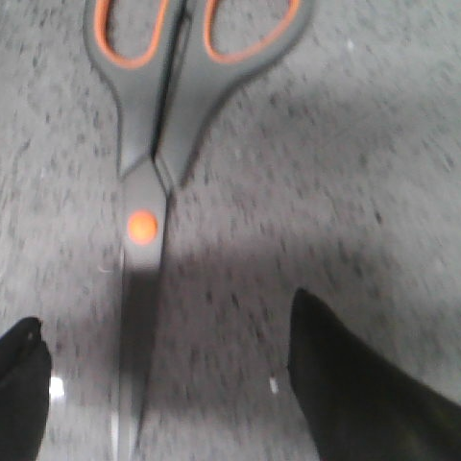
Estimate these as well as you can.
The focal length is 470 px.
- the scissors lateral offset relative to the gripper: left by 2 mm
- fingertip plane to the scissors: 72 mm
- Hand cam up/down from the gripper's centerline for the scissors: up
